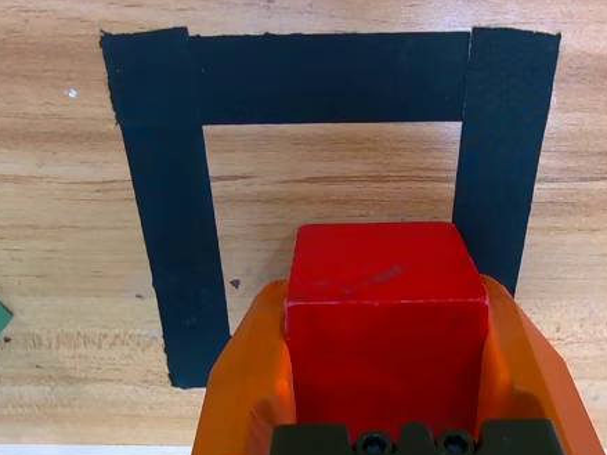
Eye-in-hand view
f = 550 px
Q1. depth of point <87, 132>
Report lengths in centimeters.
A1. Roughly 13.8 cm from the viewpoint.

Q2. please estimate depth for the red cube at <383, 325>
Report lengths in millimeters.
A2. Close to 105 mm.

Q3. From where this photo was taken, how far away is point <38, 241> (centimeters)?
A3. It's about 15.2 cm away.

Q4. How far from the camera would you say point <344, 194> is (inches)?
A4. Roughly 5.5 in from the viewpoint.

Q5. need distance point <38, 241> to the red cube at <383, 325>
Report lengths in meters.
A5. I get 0.101 m.

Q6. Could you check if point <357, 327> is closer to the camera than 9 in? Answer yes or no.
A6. Yes

